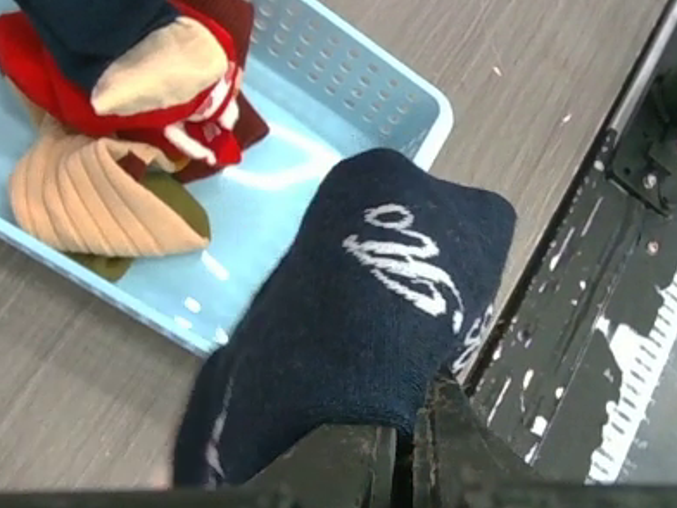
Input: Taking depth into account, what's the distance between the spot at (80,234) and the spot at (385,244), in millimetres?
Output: About 329 millimetres
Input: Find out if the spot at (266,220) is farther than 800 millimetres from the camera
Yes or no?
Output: No
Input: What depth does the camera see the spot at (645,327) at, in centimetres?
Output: About 55.8 centimetres
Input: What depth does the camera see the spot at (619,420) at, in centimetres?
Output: About 53.2 centimetres
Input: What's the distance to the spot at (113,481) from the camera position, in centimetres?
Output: About 43.6 centimetres
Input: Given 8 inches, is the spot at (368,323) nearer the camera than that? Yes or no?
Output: Yes
